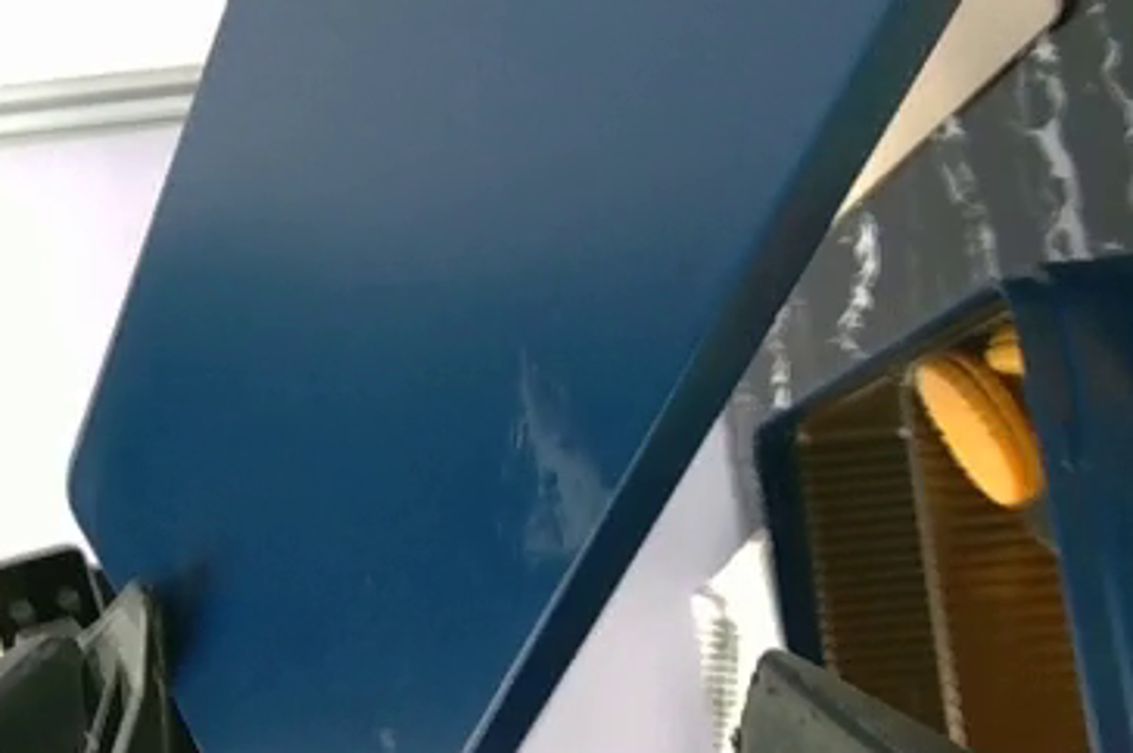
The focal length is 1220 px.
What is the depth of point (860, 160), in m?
0.199
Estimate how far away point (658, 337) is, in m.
0.215
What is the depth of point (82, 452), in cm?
40.3
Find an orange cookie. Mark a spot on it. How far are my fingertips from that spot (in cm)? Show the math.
Where the fingertips would meet: pixel (399, 670), depth ≈ 14.9 cm
Orange cookie: pixel (978, 418), depth ≈ 33.4 cm
Ahead = object depth - fingertip depth = 33.4 - 14.9 = 18.5 cm
Right of the fingertips ≈ 15.7 cm
Down from the fingertips ≈ -4.5 cm
Straight-line distance = √(ahead² + right² + down²) = √(18.5² + 15.7² + (-4.5)²) = 24.7 cm
